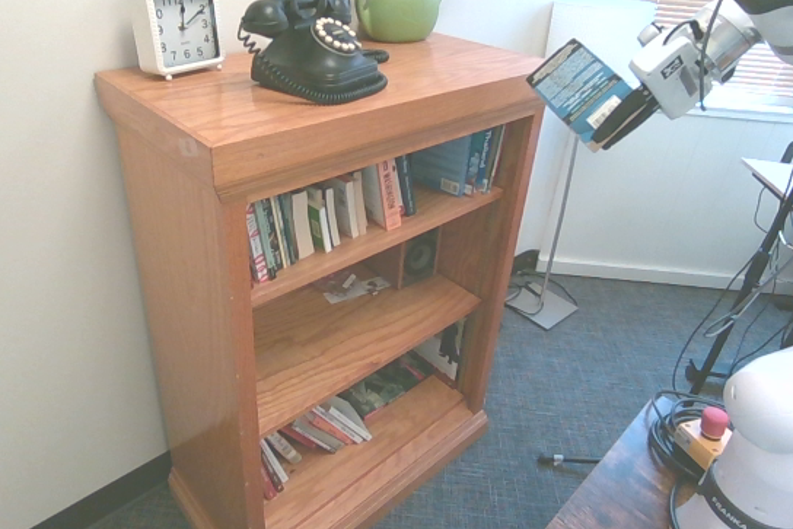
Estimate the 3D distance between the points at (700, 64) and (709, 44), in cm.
3.0
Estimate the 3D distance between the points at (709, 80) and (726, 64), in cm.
5.1
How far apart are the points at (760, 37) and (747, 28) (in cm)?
2.2
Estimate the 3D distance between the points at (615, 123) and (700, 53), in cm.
14.0
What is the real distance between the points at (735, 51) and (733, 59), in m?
0.014
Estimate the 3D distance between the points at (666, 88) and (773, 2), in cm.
18.0
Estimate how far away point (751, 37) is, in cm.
78.7
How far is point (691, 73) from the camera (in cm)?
84.5
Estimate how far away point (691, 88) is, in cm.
87.8
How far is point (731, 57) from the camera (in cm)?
80.3
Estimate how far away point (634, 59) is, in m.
0.795
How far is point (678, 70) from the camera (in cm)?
81.6
